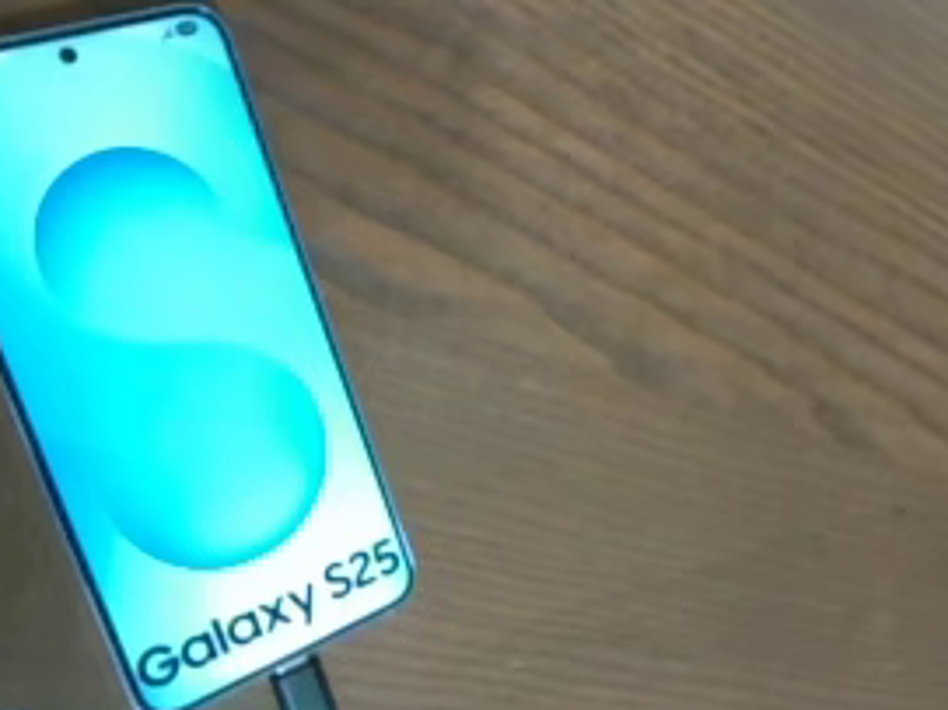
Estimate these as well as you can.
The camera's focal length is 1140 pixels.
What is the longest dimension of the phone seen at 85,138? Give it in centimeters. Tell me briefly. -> In real life, the phone seen at 85,138 is about 14.5 centimeters long.
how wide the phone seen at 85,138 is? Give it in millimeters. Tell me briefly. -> The span of the phone seen at 85,138 from edge to edge is 68 millimeters.
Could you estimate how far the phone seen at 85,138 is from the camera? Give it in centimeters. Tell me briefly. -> The camera is separated from the phone seen at 85,138 by 23.7 centimeters.
